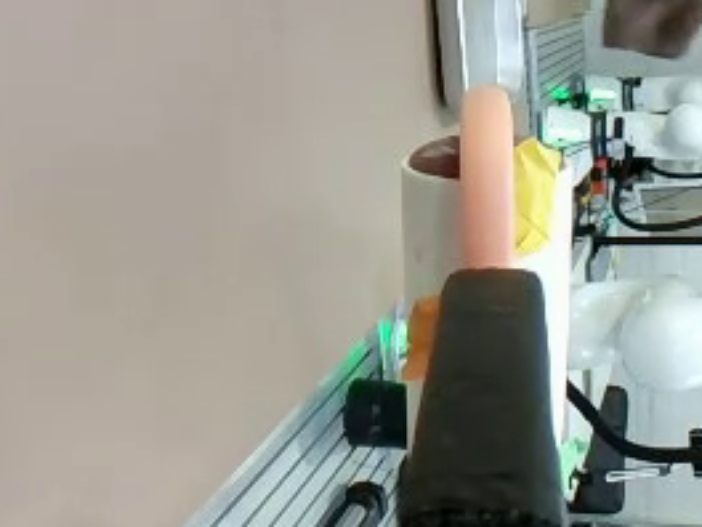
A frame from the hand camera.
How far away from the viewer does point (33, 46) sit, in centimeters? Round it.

Estimated at 37 centimeters.

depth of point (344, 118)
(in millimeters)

678 millimeters or so.

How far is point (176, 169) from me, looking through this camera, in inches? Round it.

Close to 19 inches.

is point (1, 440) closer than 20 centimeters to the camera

No

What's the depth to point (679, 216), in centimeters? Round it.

I'd say 291 centimeters.

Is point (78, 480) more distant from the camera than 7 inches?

Yes

